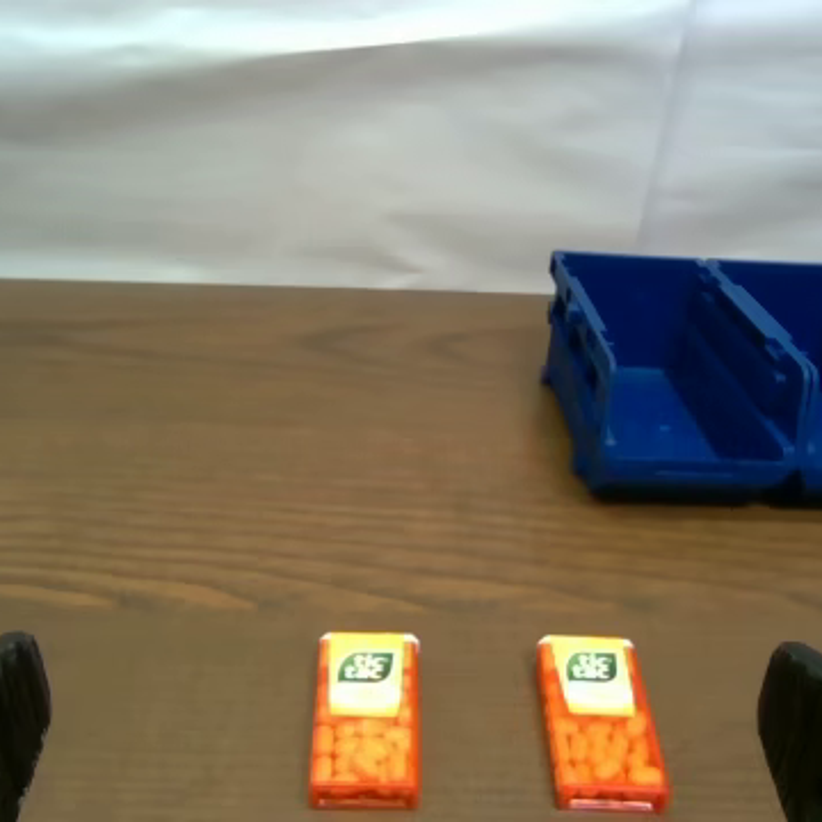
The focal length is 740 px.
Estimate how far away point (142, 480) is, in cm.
38.8
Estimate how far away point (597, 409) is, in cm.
37.2
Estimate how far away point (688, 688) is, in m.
0.291
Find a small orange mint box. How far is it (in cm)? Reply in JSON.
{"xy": [366, 711], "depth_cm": 26.5}
